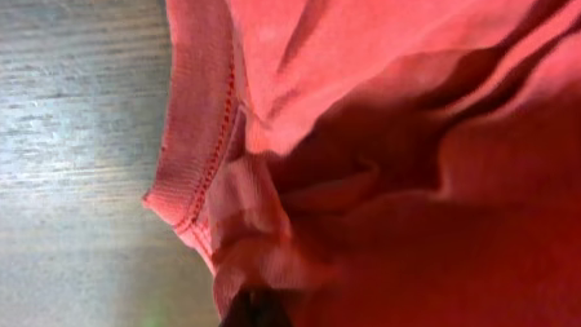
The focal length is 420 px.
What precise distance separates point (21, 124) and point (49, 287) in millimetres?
102

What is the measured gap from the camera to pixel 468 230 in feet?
0.404

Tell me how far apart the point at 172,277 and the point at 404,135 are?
4.72 inches

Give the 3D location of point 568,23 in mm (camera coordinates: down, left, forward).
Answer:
(-29, -58, 91)

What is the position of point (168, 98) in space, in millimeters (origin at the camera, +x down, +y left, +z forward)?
(-18, 33, 112)

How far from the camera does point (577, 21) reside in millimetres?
93

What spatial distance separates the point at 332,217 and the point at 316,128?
0.028m

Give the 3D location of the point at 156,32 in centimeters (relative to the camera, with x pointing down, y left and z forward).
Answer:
(-3.1, 3.2, 9.8)

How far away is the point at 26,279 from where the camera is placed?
0.181 metres

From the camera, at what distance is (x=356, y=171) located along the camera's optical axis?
0.390 ft

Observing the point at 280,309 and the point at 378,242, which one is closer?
the point at 280,309

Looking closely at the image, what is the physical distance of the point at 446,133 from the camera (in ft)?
0.365

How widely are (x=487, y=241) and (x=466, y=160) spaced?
2.6 centimetres

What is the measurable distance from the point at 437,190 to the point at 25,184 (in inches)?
5.16

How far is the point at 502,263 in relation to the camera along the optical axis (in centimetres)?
12.2

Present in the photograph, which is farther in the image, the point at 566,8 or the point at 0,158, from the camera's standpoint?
the point at 0,158

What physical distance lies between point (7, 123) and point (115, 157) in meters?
0.032

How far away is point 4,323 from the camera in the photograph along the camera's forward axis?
21.3 cm

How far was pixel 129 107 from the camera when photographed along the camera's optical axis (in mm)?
114

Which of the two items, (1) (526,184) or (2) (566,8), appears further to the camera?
(1) (526,184)

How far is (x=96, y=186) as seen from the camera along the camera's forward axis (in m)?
0.137
